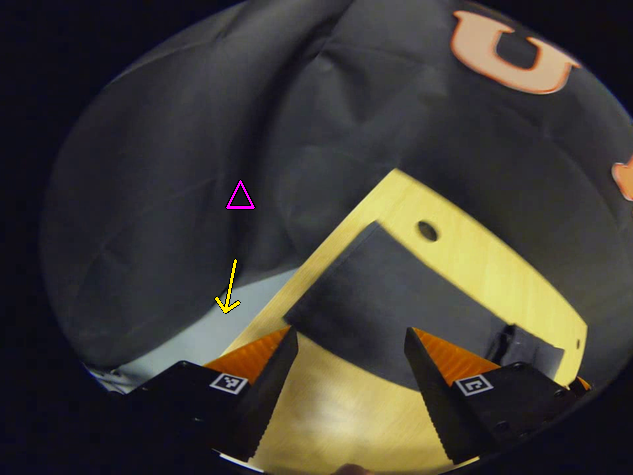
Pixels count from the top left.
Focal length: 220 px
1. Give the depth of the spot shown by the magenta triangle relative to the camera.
about 0.540 m
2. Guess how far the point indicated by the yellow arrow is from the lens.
about 0.943 m
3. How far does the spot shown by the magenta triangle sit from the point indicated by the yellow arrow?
about 0.729 m
